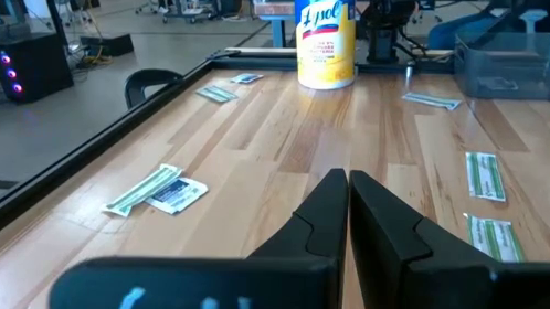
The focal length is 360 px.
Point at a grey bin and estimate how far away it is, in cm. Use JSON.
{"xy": [511, 64], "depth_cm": 55.2}
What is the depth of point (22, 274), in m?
0.292
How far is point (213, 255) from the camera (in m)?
0.305
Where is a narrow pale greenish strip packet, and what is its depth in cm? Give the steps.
Pixel: (492, 237)
Opposite edges: (469, 235), (519, 243)
Apparent span = sqrt((519 - 469)^2 + (243 - 235)^2) = 51 px
Actual span: about 4.1 cm
Depth = focal length * actual span / apparent span = 360 * 4.1 / 51 = 28.9 cm
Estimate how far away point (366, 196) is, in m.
0.086
